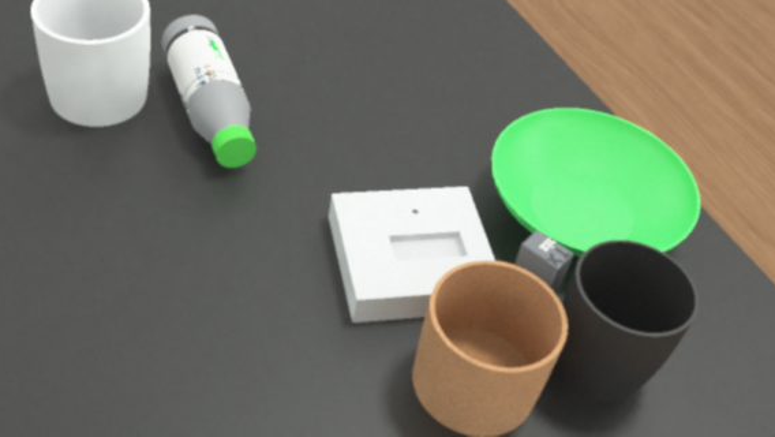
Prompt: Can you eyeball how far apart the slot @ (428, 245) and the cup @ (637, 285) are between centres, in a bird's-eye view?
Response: 13.4 centimeters.

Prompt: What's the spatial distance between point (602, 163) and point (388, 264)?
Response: 22.1 centimeters.

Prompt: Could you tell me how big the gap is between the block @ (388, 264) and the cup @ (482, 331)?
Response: 1.3 centimeters.

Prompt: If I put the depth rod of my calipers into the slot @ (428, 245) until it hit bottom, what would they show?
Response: 0.7 centimeters.

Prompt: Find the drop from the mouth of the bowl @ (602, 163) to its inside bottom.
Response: 3.5 centimeters.

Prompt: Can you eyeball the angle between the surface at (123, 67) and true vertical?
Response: 2 deg.

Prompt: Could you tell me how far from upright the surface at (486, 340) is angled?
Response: 89 deg.

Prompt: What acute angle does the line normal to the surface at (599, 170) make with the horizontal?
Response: 59 deg.

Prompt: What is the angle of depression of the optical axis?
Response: 46 deg.

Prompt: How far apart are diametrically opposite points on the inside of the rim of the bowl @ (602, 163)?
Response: 15.0 centimeters.

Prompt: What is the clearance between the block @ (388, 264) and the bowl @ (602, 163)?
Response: 2.0 centimeters.

